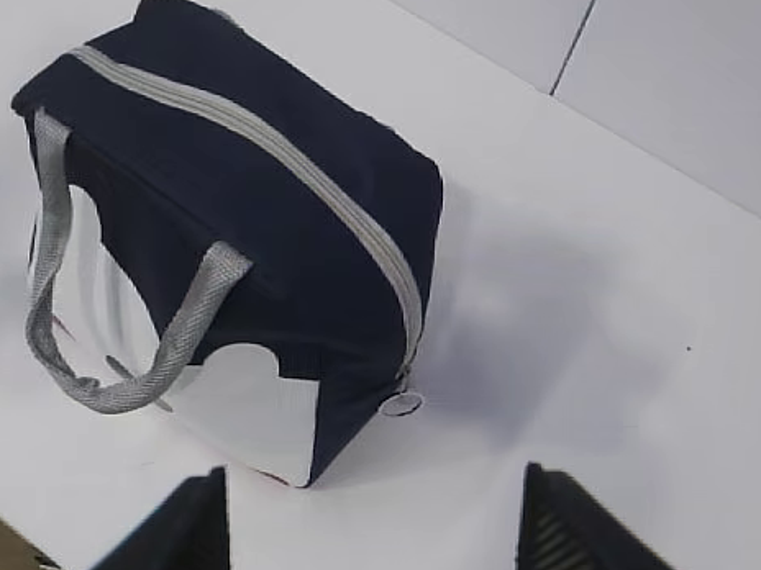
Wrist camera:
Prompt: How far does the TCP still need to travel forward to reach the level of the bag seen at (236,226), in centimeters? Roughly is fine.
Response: 24 cm

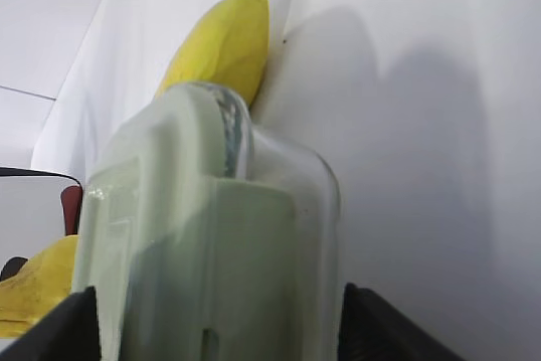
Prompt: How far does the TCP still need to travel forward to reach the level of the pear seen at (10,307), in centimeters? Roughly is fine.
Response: 14 cm

